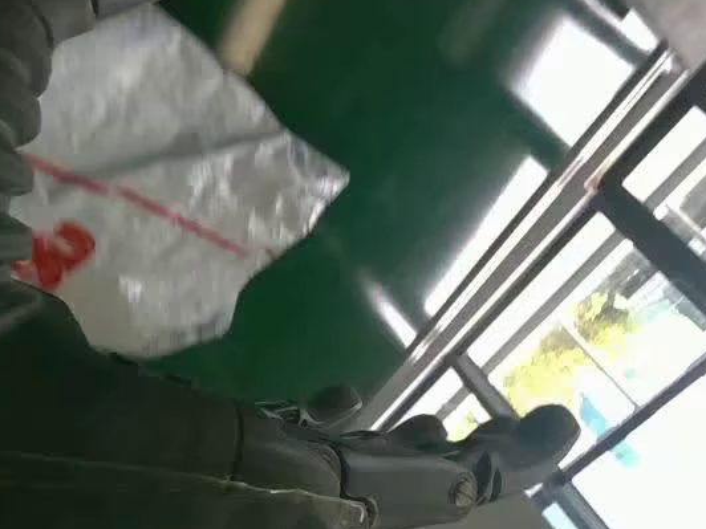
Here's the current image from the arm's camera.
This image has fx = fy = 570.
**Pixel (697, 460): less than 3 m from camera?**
Yes

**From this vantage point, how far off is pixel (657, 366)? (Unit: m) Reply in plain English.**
Maybe 1.61 m.

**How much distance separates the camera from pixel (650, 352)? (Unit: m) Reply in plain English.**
About 1.63 m from the camera.

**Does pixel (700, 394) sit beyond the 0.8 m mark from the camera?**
Yes

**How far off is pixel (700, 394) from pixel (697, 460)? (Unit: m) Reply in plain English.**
My estimate is 0.19 m.

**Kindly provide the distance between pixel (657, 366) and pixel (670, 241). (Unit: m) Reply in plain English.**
About 0.38 m.

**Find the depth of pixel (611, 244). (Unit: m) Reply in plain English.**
Estimated at 1.71 m.

